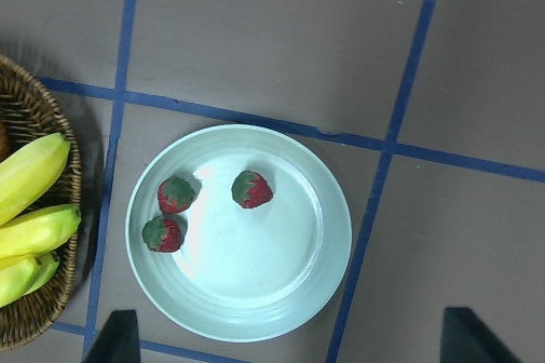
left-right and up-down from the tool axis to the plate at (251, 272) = Left by 1.9 cm and down by 9.1 cm
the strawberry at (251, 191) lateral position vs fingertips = Left by 1.8 cm
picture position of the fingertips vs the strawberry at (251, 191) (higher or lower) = Lower
